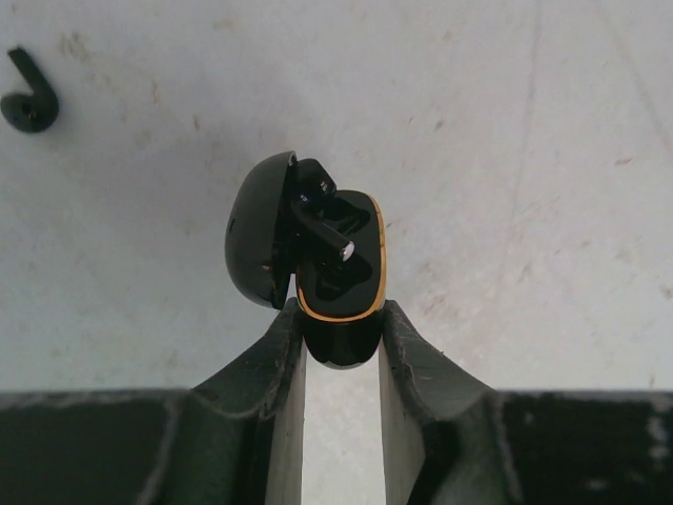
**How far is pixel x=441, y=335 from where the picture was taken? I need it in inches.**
7.3 inches.

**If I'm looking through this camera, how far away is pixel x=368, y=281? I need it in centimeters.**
It's 11.4 centimeters away.

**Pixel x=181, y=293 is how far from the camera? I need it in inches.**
That's 7.2 inches.

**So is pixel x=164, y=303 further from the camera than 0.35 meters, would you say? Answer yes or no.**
No

